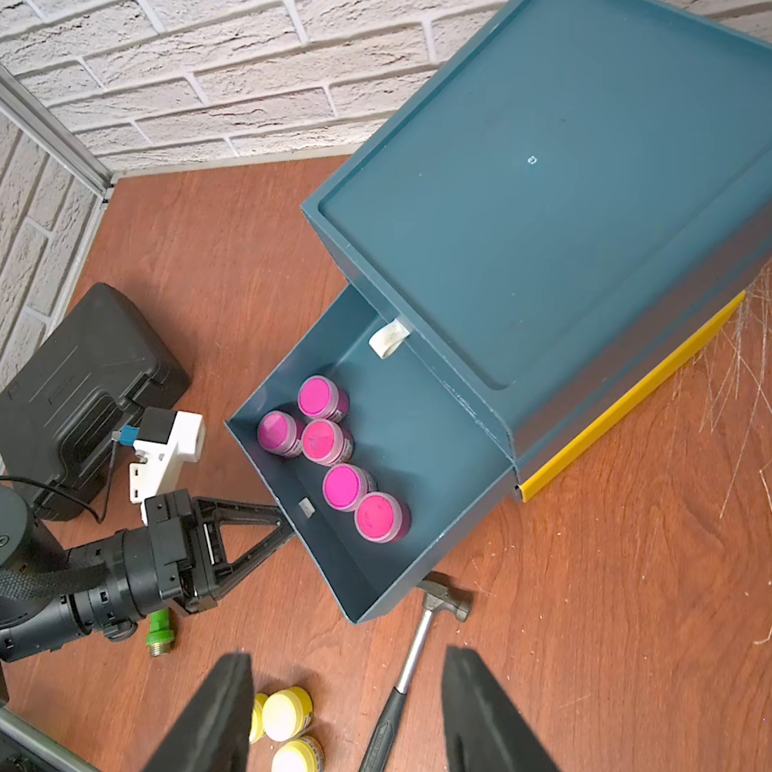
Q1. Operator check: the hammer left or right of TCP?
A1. Looks like right.

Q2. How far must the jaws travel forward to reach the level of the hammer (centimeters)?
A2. Still 22.2 centimetres.

